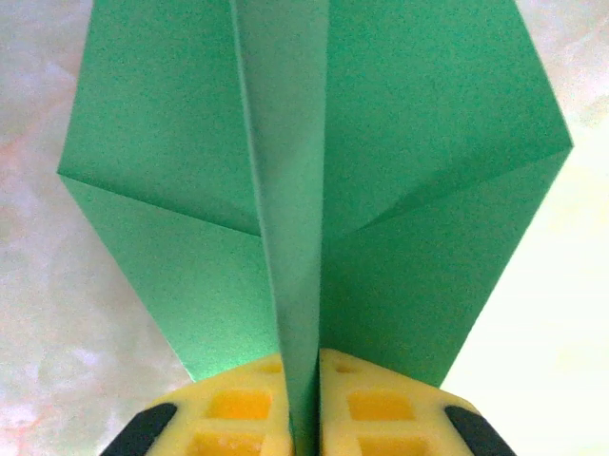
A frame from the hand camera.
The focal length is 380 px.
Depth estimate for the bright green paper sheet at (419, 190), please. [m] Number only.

0.074

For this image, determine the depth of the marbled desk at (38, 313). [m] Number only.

0.091

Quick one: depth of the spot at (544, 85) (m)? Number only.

0.071

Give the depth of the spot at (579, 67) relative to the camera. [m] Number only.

0.085

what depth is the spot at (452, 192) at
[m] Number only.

0.074

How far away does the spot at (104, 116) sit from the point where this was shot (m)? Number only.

0.077

